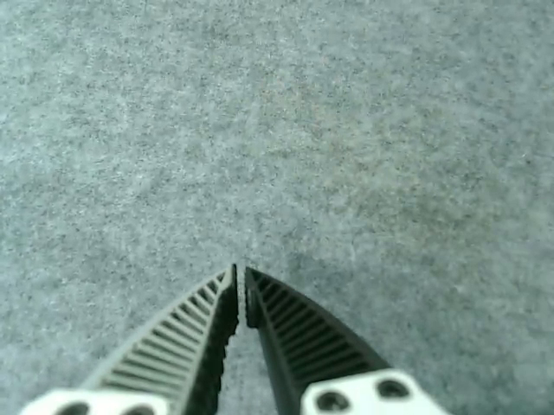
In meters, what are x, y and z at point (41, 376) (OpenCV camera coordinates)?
(-0.097, 0.074, 0.169)

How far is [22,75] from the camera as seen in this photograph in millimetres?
207

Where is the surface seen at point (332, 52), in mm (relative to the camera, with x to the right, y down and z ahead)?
(33, -79, 206)

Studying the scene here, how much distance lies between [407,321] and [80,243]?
150mm

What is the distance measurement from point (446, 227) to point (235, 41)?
0.466 feet

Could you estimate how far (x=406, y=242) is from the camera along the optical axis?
0.179 meters

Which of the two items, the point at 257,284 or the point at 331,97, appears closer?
the point at 257,284

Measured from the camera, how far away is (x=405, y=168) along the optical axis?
0.619ft

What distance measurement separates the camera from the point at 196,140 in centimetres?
19.5

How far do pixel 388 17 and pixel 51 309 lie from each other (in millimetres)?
219

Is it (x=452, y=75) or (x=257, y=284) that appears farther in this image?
(x=452, y=75)

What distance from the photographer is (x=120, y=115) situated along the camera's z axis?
0.199 metres

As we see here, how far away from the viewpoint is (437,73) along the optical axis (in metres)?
0.202

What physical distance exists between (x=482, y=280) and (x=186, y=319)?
137mm

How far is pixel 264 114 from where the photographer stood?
0.198 m

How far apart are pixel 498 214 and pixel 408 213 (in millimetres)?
42

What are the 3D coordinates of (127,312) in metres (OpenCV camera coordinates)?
(-0.062, 0.048, 0.174)

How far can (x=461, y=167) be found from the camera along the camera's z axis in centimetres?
18.9

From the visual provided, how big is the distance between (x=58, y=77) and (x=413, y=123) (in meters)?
0.183

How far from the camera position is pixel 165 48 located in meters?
0.209
